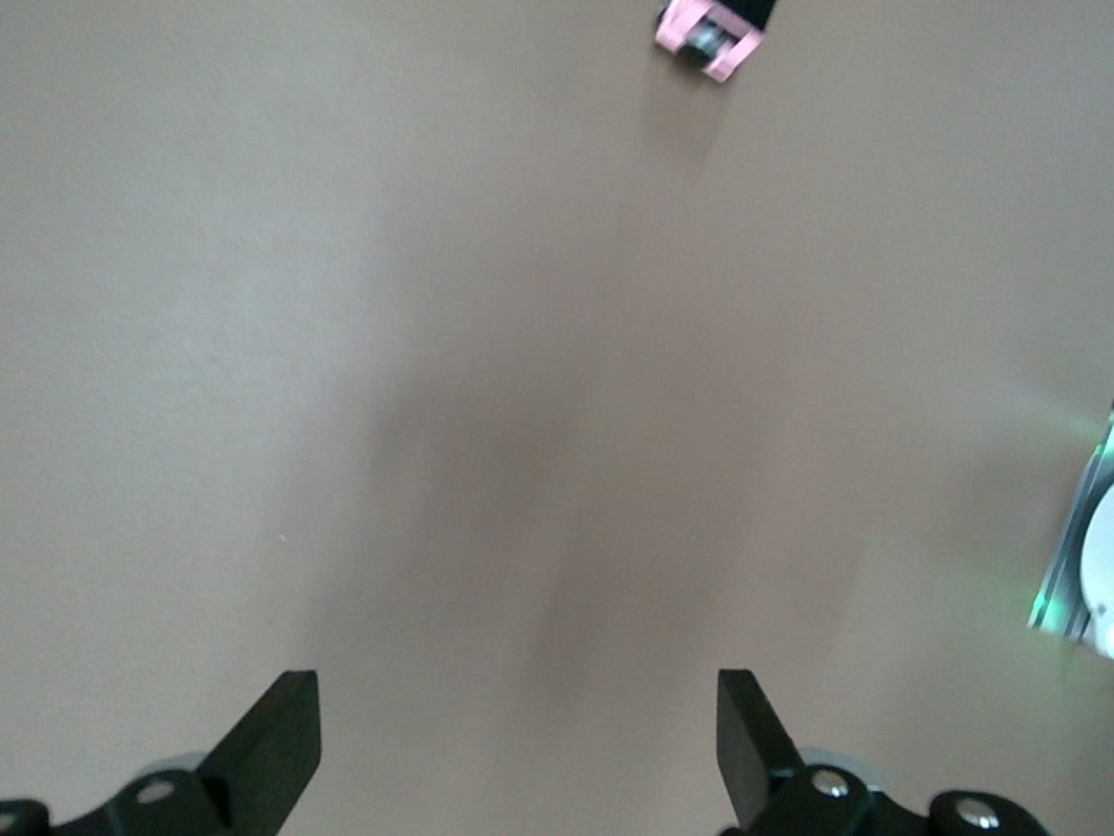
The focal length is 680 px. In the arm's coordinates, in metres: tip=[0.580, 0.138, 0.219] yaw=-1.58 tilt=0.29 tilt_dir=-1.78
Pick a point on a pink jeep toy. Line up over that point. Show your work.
Pink jeep toy: pixel (709, 33)
Spot straight below the gripper: (431, 484)
Gap right in the picture ≈ 0.163 m
Gap up in the picture ≈ 0.246 m
Picture right, in the arm's axes = (cos(yaw), sin(yaw)) = (cos(-1.58), sin(-1.58)) = (-0.009, -1.000)
Picture up, in the arm's axes = (-sin(yaw), cos(yaw)) = (1.000, -0.009)
Move = gap right * picture right + gap up * picture up = 0.163 * (-0.009, -1.000) + 0.246 * (1.000, -0.009) = (0.245, -0.165) m
Goal = tip + move = (0.580, 0.138) + (0.245, -0.165) = (0.825, -0.027) m
Length of the move = sqrt(0.245^2 + (-0.165)^2) = 0.295 m
Lined up already (within 0.02 m)? 0.295 >= 0.02, so no
